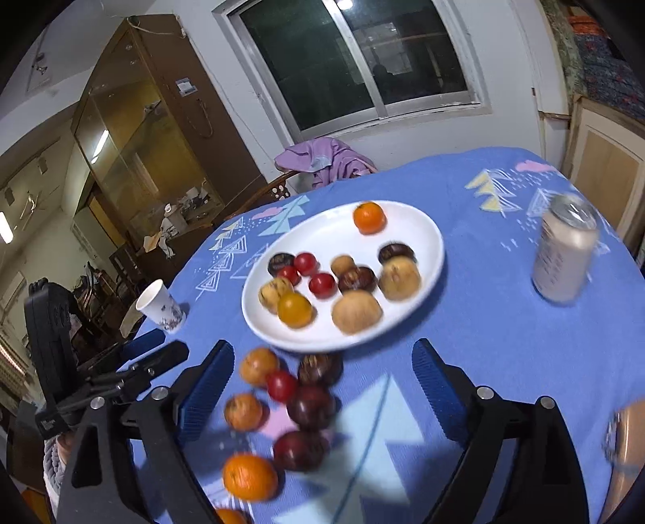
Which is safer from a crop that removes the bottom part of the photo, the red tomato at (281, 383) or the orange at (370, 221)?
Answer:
the orange
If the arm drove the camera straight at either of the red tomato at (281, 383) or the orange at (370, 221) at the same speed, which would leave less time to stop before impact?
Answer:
the red tomato
